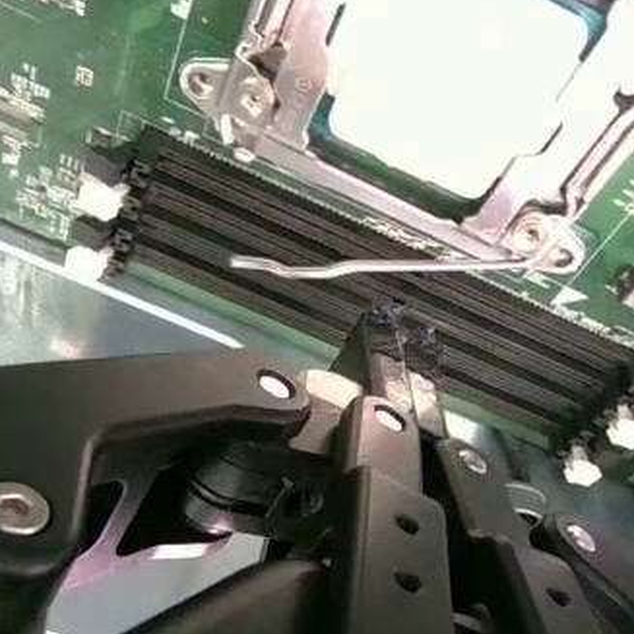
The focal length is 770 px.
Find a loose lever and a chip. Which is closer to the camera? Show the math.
Loose lever: pixel (365, 264), depth ≈ 19.6 cm
Chip: pixel (452, 55), depth ≈ 14.9 cm
Comparison: 14.9 < 19.6
Answer: chip
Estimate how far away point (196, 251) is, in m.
0.20
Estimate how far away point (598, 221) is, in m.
0.18
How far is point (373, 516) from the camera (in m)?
0.09
